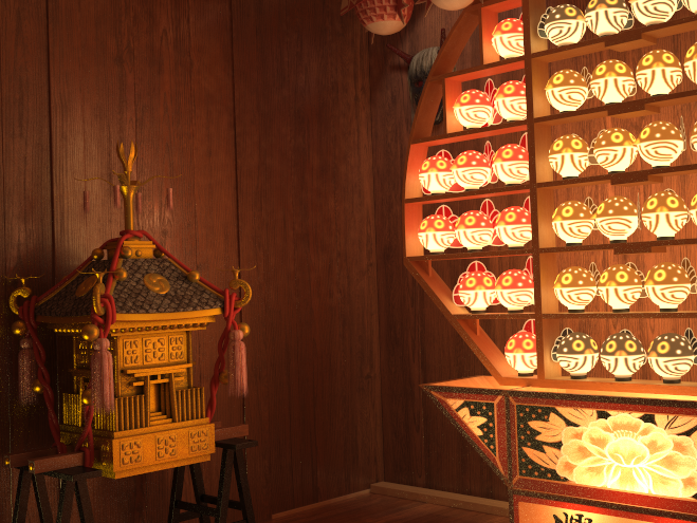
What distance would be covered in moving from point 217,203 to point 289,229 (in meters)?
0.39

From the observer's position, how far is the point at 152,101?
374 centimetres

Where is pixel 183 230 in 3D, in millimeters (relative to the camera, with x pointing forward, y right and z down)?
(3813, -656, -123)

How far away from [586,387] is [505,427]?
0.30 metres

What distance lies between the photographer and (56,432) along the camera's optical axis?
3.18 metres

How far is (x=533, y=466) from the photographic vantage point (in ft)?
9.76

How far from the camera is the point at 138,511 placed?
362 centimetres

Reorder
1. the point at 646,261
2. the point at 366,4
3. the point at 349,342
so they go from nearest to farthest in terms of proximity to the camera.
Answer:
the point at 366,4
the point at 646,261
the point at 349,342

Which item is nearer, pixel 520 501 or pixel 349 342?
pixel 520 501

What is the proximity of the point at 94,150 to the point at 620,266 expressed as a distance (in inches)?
77.4

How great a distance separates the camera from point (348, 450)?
4.37m

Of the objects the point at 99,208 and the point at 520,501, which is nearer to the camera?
the point at 520,501

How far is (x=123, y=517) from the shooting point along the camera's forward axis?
358cm

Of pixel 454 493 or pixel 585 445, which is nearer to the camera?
pixel 585 445

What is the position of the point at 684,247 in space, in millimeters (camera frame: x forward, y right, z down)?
(3371, 1244, -51)

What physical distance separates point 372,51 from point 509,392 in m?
2.14

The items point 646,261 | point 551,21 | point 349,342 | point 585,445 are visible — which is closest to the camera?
point 585,445

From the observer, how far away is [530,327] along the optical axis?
3281 mm

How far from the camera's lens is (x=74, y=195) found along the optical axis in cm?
350

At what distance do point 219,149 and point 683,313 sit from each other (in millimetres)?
2061

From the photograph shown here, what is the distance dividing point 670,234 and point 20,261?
2.19 m

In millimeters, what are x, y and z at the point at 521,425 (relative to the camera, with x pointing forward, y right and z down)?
(3006, 563, 533)

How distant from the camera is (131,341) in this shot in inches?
123
